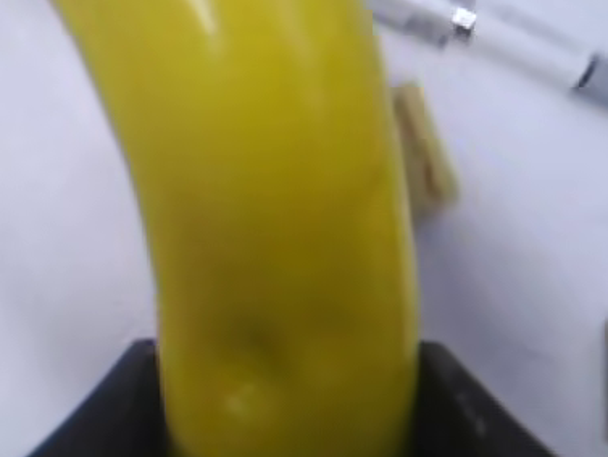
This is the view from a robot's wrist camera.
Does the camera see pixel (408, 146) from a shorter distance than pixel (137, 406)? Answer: No
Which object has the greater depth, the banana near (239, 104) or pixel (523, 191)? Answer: Pixel (523, 191)
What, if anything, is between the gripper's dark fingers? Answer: A smooth, curved yellow object that looks like a banana is between them.
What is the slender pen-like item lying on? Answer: It is lying on a pale, whitish surface.
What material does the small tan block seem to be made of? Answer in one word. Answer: Wood
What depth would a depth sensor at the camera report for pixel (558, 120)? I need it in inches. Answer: Approx. 8.2 inches
